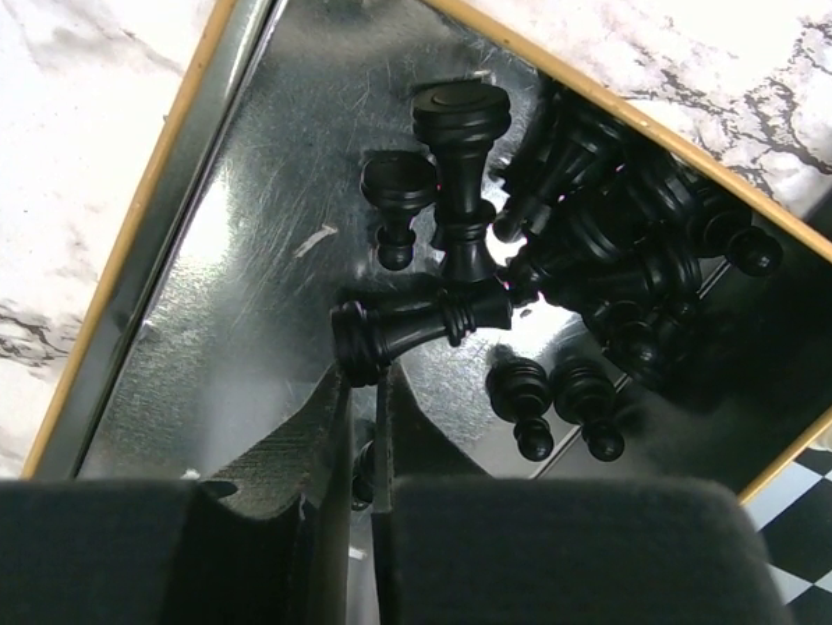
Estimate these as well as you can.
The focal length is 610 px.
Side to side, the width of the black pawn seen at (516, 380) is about 1.3 cm.
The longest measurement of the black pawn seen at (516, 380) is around 2.5 cm.
